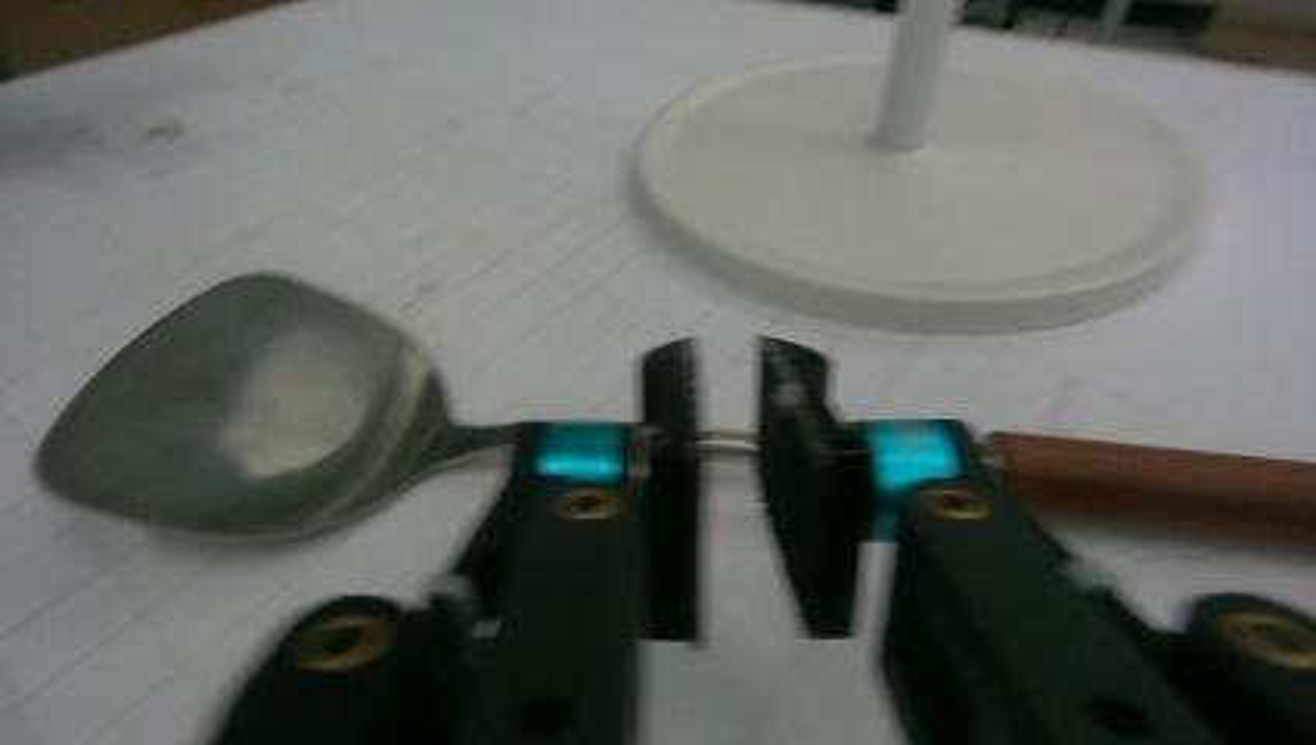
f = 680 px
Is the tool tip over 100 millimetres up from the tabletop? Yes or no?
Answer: No
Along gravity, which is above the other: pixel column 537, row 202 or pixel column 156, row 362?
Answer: Pixel column 156, row 362
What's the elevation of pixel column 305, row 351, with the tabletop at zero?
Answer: 23 millimetres
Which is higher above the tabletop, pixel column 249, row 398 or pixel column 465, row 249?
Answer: Pixel column 249, row 398
